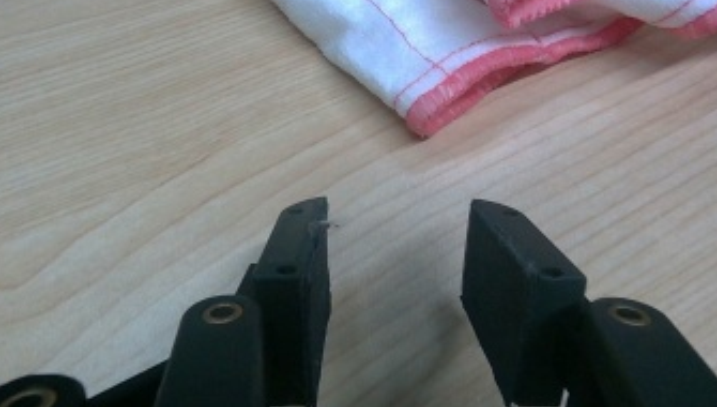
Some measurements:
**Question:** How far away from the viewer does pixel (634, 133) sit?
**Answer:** about 14.0cm

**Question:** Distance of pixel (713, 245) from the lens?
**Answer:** about 12.0cm

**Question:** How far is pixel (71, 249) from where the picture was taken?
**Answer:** about 12.1cm

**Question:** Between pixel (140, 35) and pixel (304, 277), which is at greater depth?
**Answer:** pixel (140, 35)

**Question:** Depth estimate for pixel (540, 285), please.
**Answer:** about 7.1cm

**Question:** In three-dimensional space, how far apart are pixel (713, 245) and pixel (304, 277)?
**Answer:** about 11.1cm

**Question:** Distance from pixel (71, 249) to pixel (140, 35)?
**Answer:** about 8.4cm

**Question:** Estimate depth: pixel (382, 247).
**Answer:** about 12.1cm

